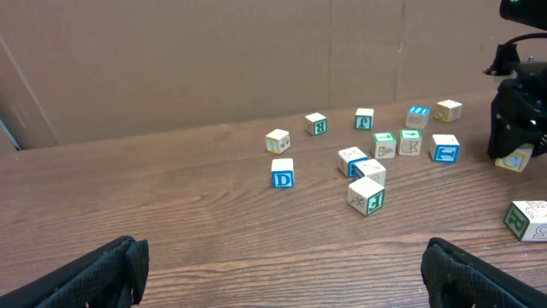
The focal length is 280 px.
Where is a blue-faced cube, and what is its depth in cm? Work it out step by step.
Position in the image: (443, 150)
Endpoints: (444, 134), (444, 162)
Size in the image = 162 − 134 = 28 px
Actual size ≈ 4.1 cm
Depth = focal length × actual size ÷ size in the image = 280 × 4.1 ÷ 28 = 41.0 cm
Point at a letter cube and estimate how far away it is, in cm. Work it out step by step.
Position in the image: (365, 191)
Endpoints: (350, 184), (382, 206)
Size in the image = √((382 − 350)² + (206 − 184)²) = 39 px
Actual size ≈ 4.7 cm
Depth = focal length × actual size ÷ size in the image = 280 × 4.7 ÷ 39 = 33.7 cm
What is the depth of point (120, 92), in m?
0.604
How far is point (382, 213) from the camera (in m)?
0.331
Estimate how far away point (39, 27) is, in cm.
53.3
